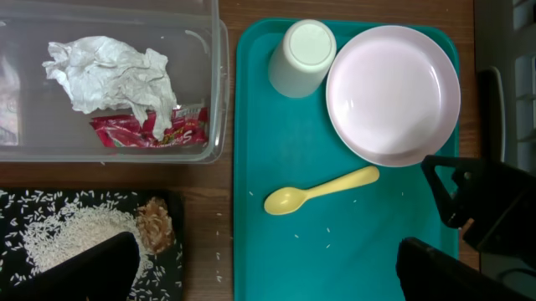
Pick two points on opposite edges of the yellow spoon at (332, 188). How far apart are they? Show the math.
Actual size ≈ 15.6 cm
Edge pixels: (265, 205), (377, 177)
Apparent size = √((377 - 265)² + (205 - 177)²) = 115 px
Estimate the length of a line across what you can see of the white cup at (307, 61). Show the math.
Actual size ≈ 5.7 cm
Edge pixels: (278, 45), (326, 72)
Apparent size = √((326 - 278)² + (72 - 45)²) = 55 px
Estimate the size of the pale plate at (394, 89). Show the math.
Actual size ≈ 18.7 cm
Edge pixels: (393, 26), (393, 165)
Apparent size = 165 - 26 = 139 px
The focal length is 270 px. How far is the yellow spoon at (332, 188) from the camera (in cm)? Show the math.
Depth = focal length × actual size / apparent size = 270 × 15.6 / 115 = 36.6 cm
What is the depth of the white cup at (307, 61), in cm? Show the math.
Depth = focal length × actual size / apparent size = 270 × 5.7 / 55 = 28.0 cm
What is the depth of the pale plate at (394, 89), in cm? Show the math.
Depth = focal length × actual size / apparent size = 270 × 18.7 / 139 = 36.3 cm
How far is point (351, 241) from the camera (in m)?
0.369
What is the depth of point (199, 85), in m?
0.349
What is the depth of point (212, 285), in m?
0.355
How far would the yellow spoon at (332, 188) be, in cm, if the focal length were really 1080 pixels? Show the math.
Depth = focal length × actual size / apparent size = 1080 × 15.6 / 115 = 146.5 cm
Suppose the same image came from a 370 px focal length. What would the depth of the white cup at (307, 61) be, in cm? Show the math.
Depth = focal length × actual size / apparent size = 370 × 5.7 / 55 = 38.3 cm
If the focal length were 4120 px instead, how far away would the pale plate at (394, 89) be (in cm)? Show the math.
Depth = focal length × actual size / apparent size = 4120 × 18.7 / 139 = 554.3 cm
